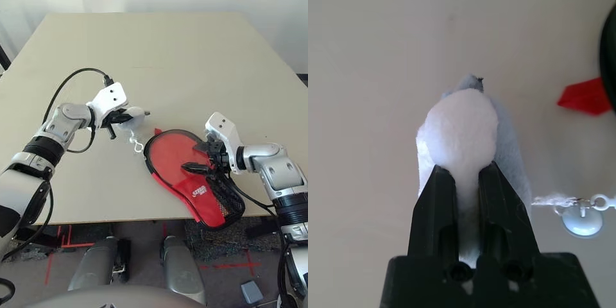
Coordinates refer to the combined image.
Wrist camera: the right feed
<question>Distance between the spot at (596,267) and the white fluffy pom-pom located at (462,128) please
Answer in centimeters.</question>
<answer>10.2 centimeters</answer>
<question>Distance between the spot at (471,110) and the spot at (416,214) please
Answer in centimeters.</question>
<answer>6.0 centimeters</answer>
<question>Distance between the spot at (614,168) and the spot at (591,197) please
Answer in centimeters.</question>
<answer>2.2 centimeters</answer>
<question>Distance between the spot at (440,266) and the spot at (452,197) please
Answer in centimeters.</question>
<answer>3.8 centimeters</answer>
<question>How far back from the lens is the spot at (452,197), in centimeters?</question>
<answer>9.7 centimeters</answer>
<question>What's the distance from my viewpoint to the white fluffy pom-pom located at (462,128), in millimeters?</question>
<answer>120 millimeters</answer>
